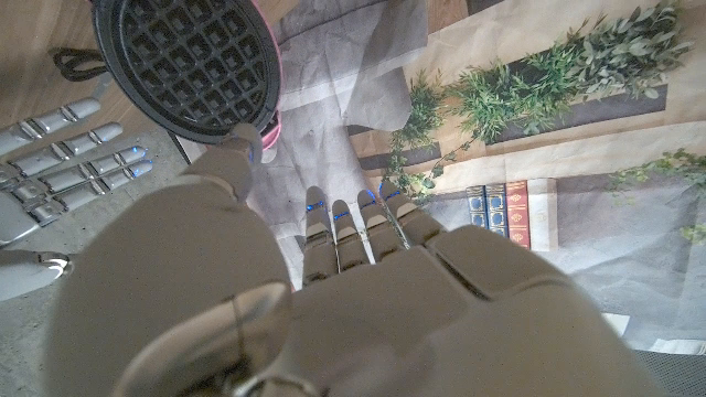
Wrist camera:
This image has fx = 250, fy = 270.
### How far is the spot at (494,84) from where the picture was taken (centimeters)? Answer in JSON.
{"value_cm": 38.1}

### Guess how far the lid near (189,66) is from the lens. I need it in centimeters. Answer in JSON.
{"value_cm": 18.1}

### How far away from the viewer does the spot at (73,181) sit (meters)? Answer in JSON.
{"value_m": 0.263}

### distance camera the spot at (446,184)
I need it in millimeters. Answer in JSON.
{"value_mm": 488}

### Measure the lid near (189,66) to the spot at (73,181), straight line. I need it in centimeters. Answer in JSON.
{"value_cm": 20.5}

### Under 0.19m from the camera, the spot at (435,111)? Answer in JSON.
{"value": false}

